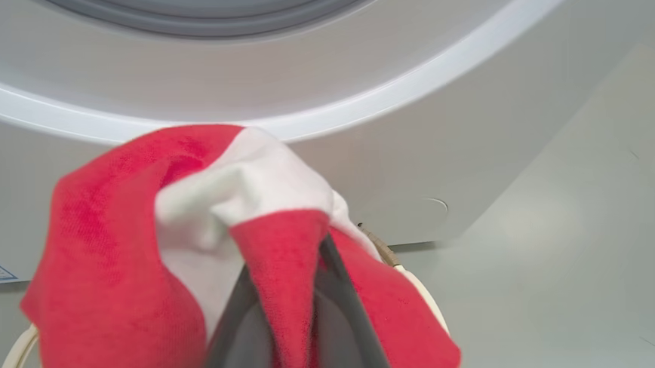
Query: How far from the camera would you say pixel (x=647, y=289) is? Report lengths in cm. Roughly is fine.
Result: About 50 cm from the camera.
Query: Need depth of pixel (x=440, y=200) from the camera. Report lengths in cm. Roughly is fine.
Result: Pixel (x=440, y=200) sits about 36 cm away.
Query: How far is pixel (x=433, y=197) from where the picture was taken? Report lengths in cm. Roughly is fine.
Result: 36 cm, roughly.
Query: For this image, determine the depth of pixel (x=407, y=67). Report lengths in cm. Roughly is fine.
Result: About 24 cm from the camera.
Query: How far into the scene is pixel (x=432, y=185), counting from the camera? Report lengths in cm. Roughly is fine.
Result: It's roughly 34 cm from the lens.
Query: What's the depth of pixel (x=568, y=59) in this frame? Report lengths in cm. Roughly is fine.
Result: Around 24 cm.
